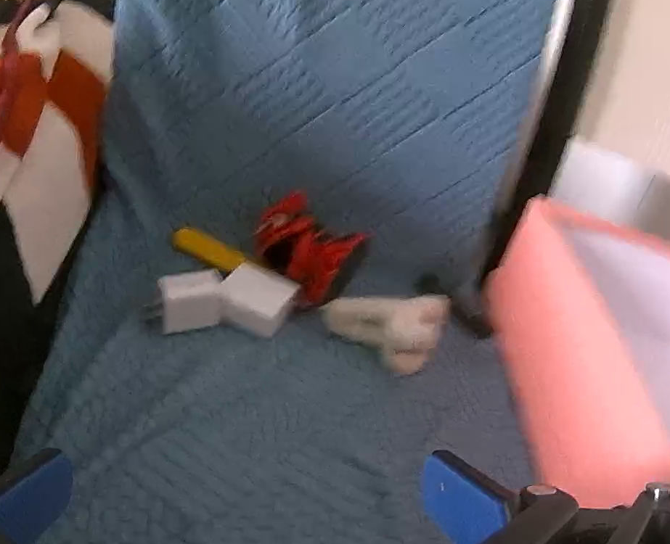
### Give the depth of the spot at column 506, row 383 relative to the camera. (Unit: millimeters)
468 millimeters.

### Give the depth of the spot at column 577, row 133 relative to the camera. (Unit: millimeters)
It's roughly 486 millimeters from the lens.

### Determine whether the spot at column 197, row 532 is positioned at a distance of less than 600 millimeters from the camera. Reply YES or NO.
YES

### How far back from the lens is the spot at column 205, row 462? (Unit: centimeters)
That's 32.9 centimeters.

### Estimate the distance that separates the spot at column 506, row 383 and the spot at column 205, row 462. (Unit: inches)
I'd say 10.9 inches.

